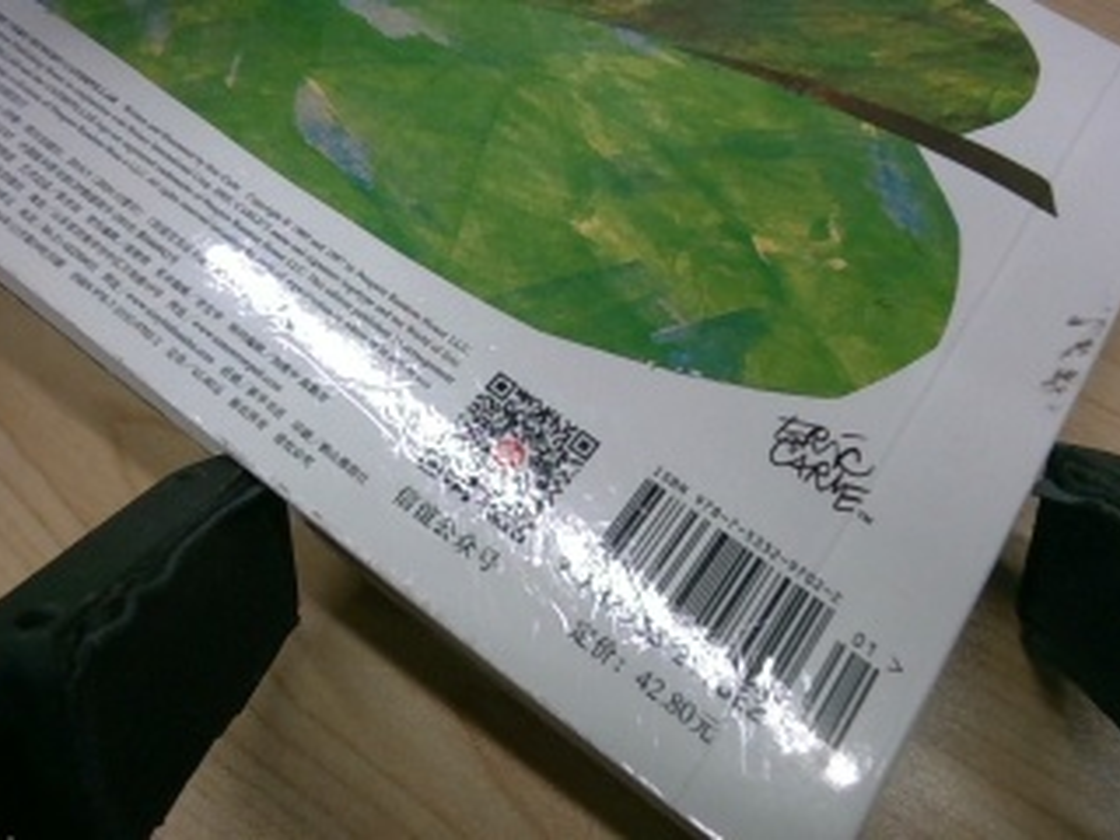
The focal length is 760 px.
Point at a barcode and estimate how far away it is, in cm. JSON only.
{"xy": [761, 617], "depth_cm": 7.9}
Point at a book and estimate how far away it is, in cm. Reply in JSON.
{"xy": [628, 288], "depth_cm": 9.7}
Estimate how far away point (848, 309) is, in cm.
9.6
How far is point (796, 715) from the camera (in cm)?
7.5
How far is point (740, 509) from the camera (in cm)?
8.4
